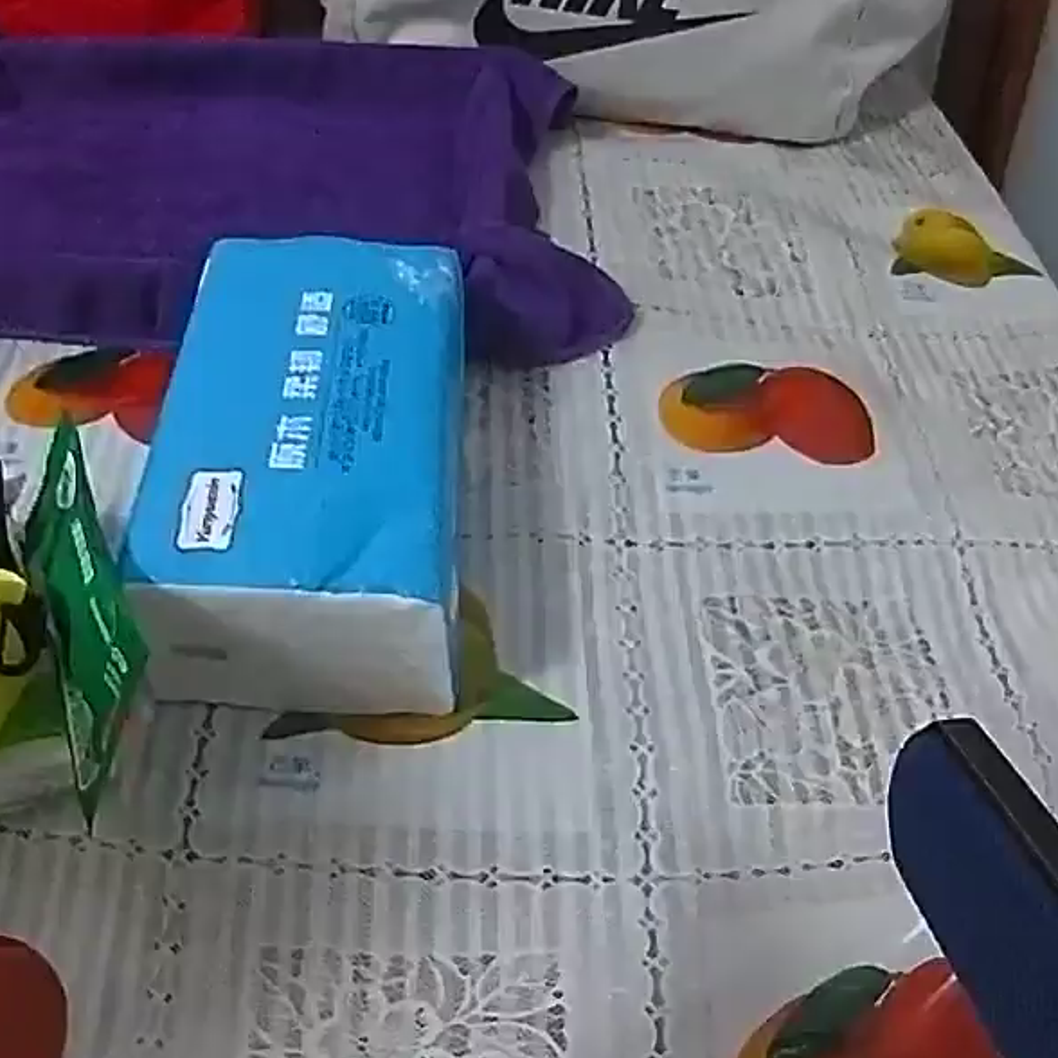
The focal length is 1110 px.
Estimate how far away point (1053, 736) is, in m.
0.292
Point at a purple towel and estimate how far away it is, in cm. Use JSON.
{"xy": [63, 182], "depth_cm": 51.6}
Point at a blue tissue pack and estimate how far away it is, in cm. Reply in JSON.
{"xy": [294, 515], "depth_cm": 28.9}
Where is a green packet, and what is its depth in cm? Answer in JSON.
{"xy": [63, 556], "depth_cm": 30.0}
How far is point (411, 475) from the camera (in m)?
0.300
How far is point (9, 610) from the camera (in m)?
0.269
